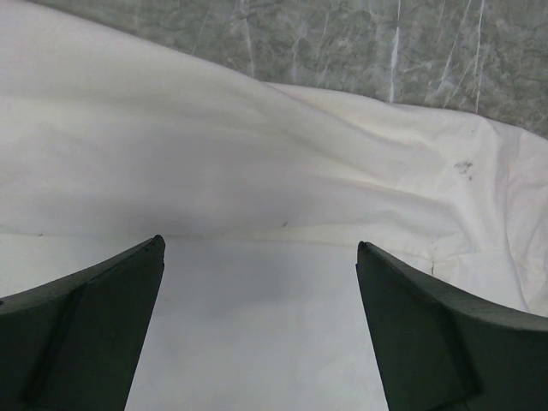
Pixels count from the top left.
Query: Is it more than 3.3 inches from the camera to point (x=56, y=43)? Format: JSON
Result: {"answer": true}
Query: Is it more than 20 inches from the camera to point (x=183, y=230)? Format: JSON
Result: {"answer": false}
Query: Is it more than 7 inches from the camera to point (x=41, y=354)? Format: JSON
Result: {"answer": false}
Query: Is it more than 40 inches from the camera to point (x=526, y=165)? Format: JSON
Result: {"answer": false}
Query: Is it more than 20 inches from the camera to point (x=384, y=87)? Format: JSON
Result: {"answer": false}
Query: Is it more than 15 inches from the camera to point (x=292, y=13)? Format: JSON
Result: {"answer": false}
